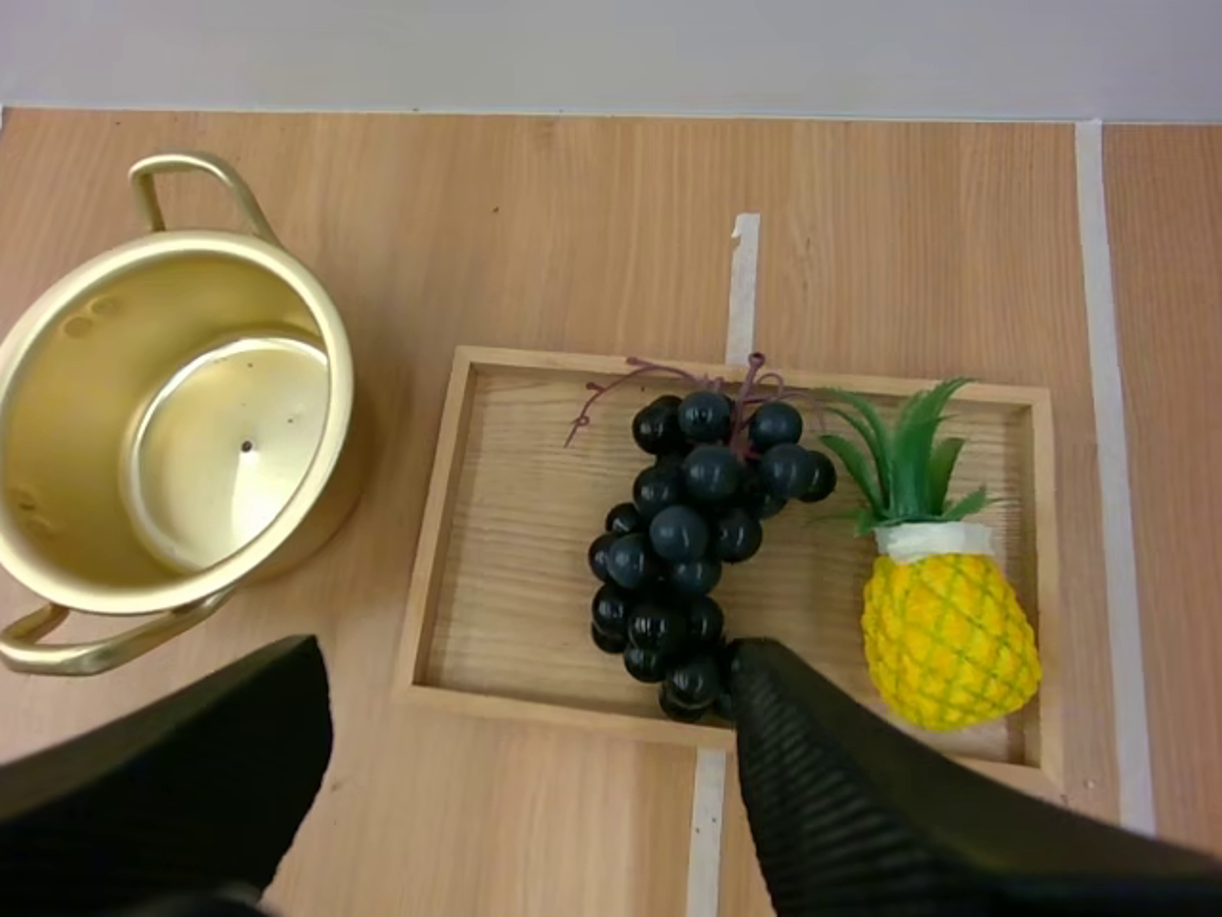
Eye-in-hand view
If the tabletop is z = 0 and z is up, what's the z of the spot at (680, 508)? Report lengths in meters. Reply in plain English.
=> Measured up from the tabletop, the spot at (680, 508) is at 0.071 m.
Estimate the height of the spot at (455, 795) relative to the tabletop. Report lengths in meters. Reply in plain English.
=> Relative to the tabletop, the height of the spot at (455, 795) is 0.000 m.
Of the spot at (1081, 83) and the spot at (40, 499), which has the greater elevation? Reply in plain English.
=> Of the spot at (1081, 83) and the spot at (40, 499), the spot at (40, 499) is higher.
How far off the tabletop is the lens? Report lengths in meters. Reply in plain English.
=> The camera is 0.331 m above the tabletop.
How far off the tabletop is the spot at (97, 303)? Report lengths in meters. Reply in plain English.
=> Measured up from the tabletop, the spot at (97, 303) is at 0.062 m.
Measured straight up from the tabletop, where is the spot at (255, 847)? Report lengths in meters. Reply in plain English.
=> Relative to the tabletop, the height of the spot at (255, 847) is 0.234 m.
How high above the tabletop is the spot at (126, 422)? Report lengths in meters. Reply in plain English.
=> The spot at (126, 422) is 0.016 m above the tabletop.
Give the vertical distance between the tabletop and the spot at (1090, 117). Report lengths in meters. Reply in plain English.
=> Relative to the tabletop, the height of the spot at (1090, 117) is 0.000 m.
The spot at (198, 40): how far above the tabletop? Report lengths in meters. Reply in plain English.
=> The spot at (198, 40) is 0.051 m above the tabletop.
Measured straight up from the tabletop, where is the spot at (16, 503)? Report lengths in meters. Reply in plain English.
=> Relative to the tabletop, the height of the spot at (16, 503) is 0.064 m.
